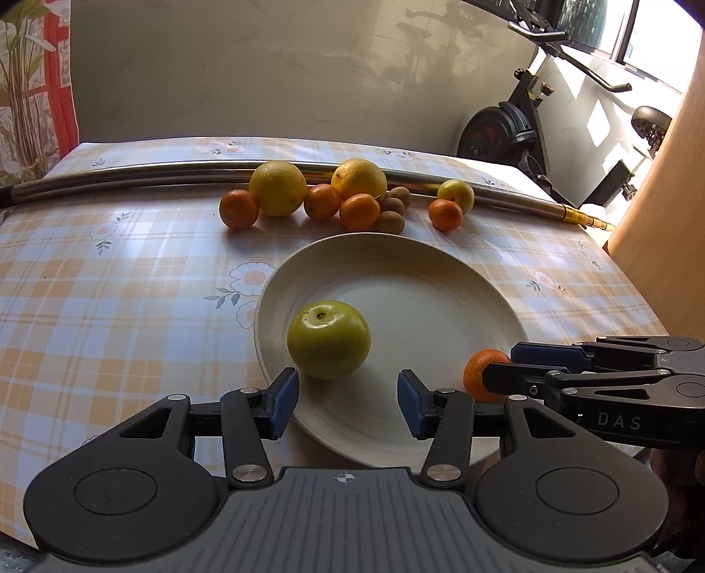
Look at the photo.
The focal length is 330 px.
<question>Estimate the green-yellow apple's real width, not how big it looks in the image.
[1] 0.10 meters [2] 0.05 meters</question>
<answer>[2]</answer>
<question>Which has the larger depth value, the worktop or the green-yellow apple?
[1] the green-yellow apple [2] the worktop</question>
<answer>[2]</answer>
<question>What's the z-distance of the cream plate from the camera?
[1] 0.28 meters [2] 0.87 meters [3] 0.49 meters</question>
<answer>[1]</answer>
